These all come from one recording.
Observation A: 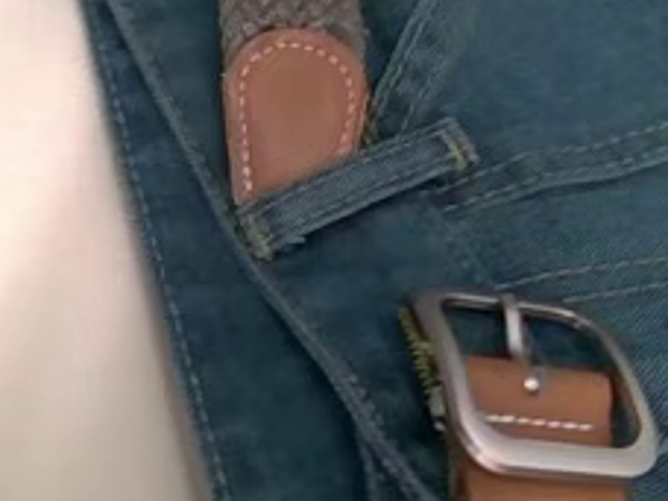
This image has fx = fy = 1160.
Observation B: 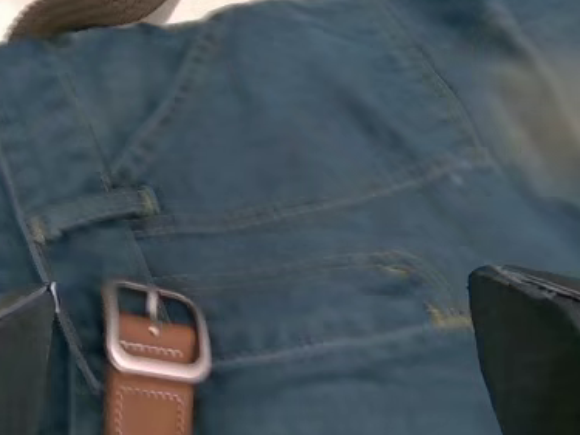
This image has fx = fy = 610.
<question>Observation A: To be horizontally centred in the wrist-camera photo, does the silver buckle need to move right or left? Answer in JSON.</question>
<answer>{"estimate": "left"}</answer>
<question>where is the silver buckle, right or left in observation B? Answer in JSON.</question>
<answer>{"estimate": "left"}</answer>
